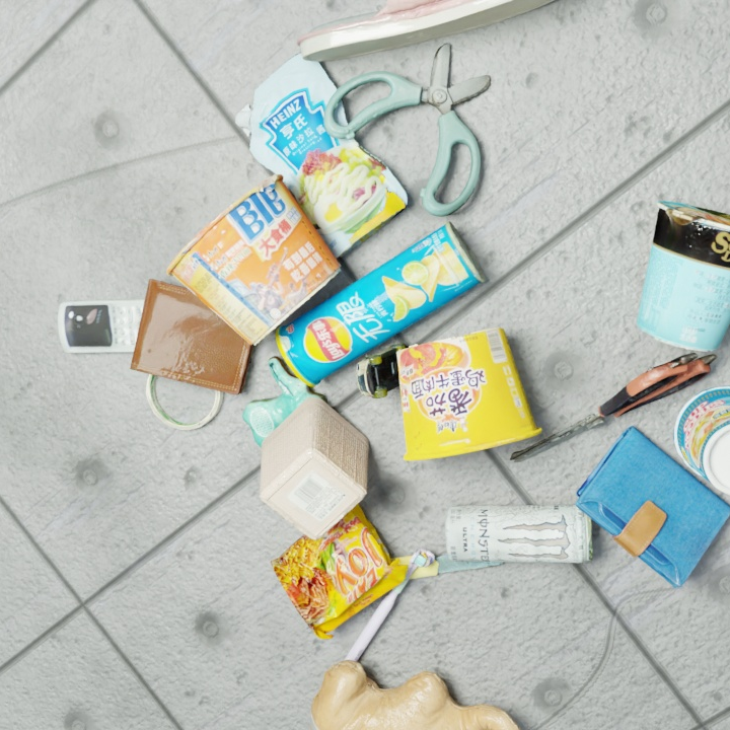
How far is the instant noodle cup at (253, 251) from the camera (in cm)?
92.1
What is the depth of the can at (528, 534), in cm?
95.4
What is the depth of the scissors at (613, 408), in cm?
91.0
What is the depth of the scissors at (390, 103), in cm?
91.5
